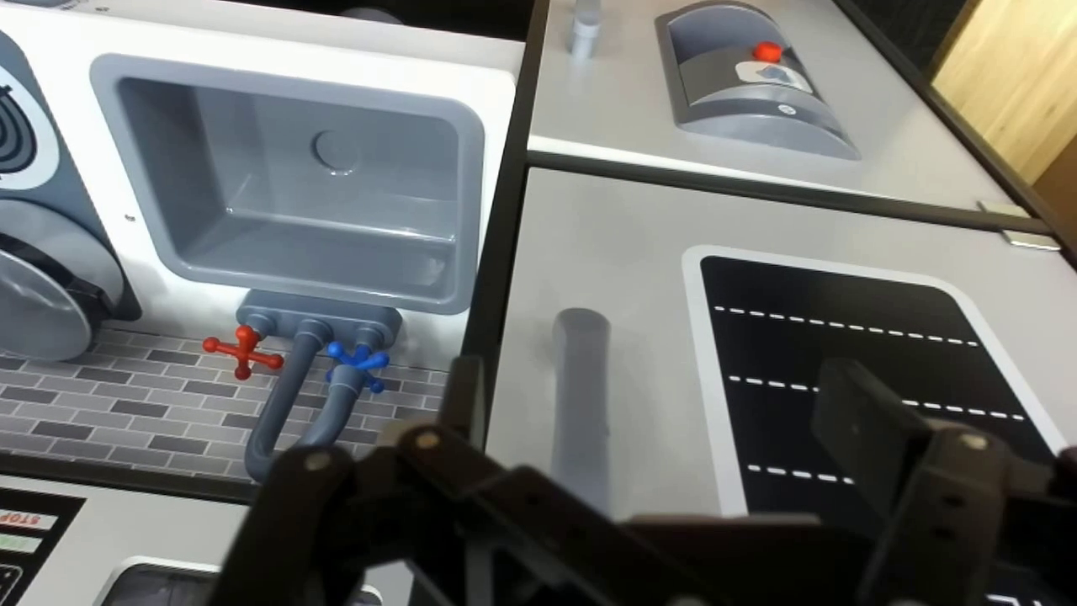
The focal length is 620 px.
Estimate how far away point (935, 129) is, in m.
0.411
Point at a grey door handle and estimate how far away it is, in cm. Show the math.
Location: (580, 409)
Opposite edges: (556, 409), (607, 409)
Apparent size = 607 - 556 = 51 px
Real size ~ 1.5 cm
Depth = focal length * real size / apparent size = 620 * 1.5 / 51 = 18.2 cm
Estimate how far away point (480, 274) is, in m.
0.258
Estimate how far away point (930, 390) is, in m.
0.232
